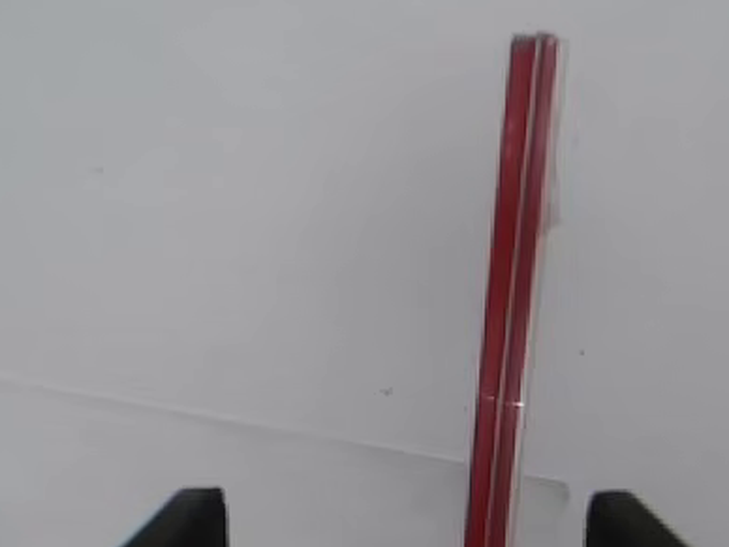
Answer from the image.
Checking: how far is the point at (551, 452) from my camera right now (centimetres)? That's 22 cm.
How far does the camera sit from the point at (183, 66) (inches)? That's 8 in.
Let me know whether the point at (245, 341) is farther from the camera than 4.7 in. yes
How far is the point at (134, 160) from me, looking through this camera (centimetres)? 22 cm, roughly.
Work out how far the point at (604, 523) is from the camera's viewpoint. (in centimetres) 10 cm.
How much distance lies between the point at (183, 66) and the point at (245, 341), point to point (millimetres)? They're about 66 mm apart.
